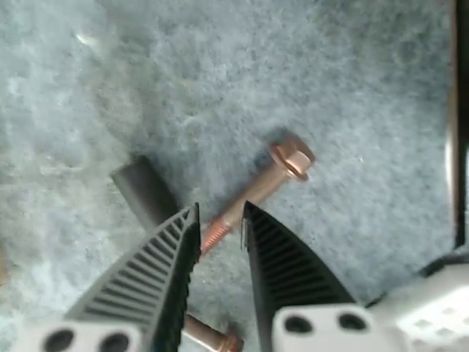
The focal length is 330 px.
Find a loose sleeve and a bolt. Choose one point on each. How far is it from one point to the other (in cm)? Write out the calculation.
Loose sleeve: at (143, 191), depth ≈ 15.4 cm
Bolt: at (257, 188), depth ≈ 14.7 cm
Offset in the image plane ≈ 5.3 cm
Depth offset = 15.4 - 14.7 = 0.7 cm
Total distance = √(offset in the image plane² + depth offset²) = √(5.3² + 0.7²) = 5.3 cm
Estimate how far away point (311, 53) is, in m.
0.141
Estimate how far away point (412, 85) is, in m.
0.131
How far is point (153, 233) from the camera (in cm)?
10.7
